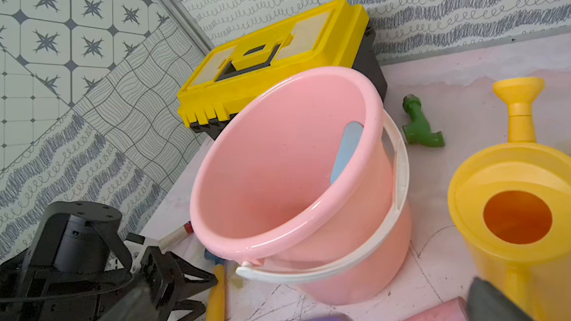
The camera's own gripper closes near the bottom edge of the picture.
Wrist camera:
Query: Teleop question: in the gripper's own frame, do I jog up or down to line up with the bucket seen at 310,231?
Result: Shift down.
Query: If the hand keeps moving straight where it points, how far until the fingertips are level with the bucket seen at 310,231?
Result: The bucket seen at 310,231: 12.2 cm.
